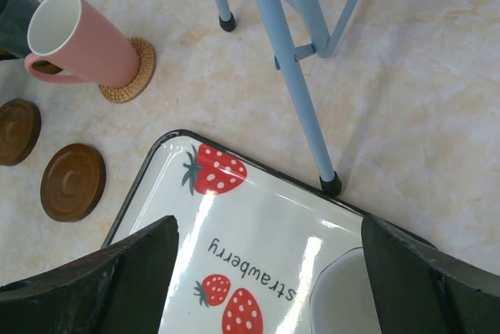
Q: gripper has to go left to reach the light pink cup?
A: yep
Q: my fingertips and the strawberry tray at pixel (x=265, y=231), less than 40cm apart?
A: yep
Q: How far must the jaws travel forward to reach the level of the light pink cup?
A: about 26.5cm
